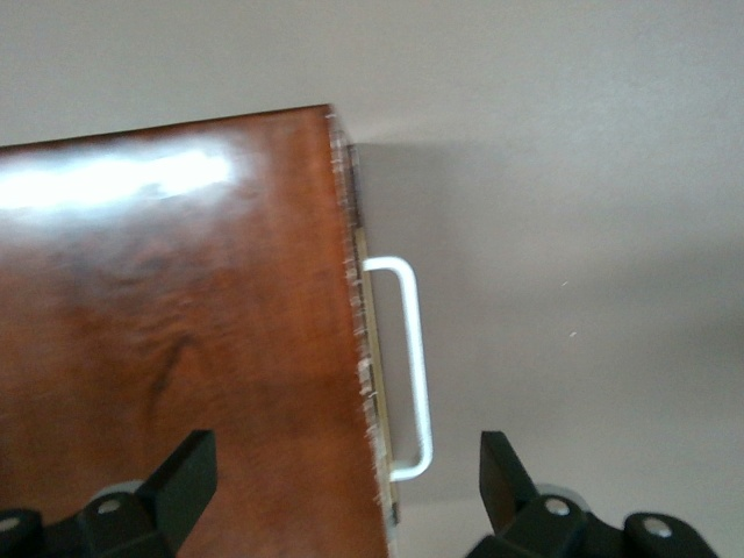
left or right to line up w/ the handle? -> right
In the tool frame, what's the up-or-down component of the offset to the handle from the tool axis in m? -> down by 0.177 metres
how far ahead along the gripper direction is the handle
Measure in m. -> 0.326 metres
